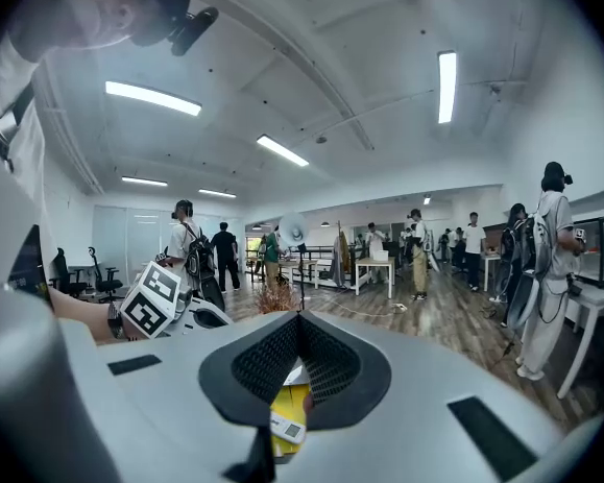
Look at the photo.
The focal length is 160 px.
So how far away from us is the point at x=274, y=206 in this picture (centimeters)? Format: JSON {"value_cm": 539.1}
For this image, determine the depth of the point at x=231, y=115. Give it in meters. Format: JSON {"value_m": 2.385}
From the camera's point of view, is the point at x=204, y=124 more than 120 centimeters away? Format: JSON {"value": true}
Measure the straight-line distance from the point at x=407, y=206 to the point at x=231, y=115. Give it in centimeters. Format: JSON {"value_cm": 649.6}
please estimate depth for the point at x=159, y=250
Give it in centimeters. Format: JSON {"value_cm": 406.5}
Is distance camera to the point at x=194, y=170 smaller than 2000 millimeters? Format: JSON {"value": false}
